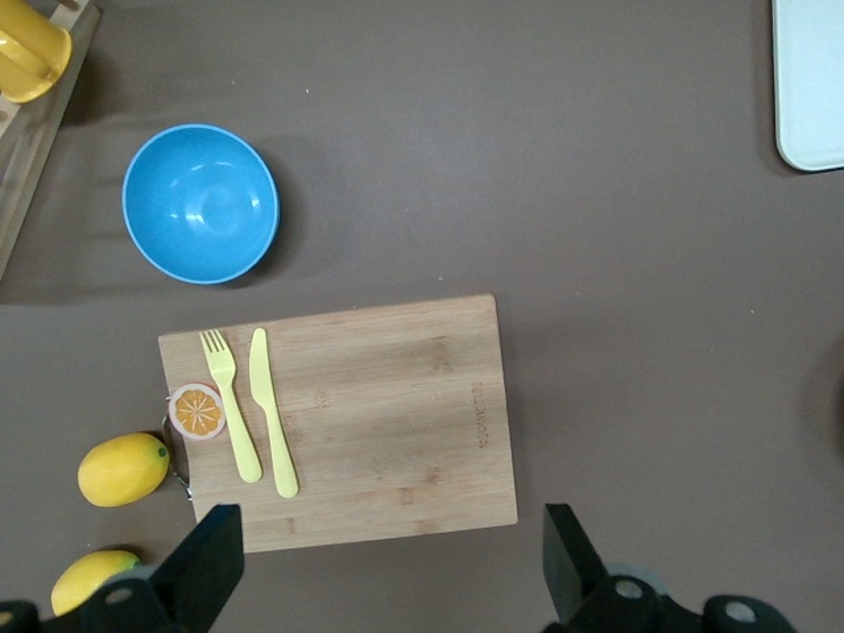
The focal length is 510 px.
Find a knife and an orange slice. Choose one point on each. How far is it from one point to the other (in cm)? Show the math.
Knife: at (259, 355), depth: about 49.7 cm
Orange slice: at (198, 416), depth: about 50.4 cm
Gap across the image: about 8.8 cm
Depth gap = 50.4 - 49.7 = 0.7 cm
Straight-line distance = sqrt(gap across the image^2 + depth gap^2) = sqrt(8.8^2 + 0.7^2) = 8.8 cm
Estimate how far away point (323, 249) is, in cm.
49.6
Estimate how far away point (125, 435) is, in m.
0.50
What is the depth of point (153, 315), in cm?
50.7
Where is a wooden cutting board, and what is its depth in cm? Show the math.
Location: (391, 392)
Edge pixels: (186, 445), (505, 408)
Apparent size = sqrt((505 - 186)^2 + (445 - 408)^2) = 321 px
True size: about 32.3 cm
Distance from the camera = focal length * true size / apparent size = 510 * 32.3 / 321 = 51.3 cm
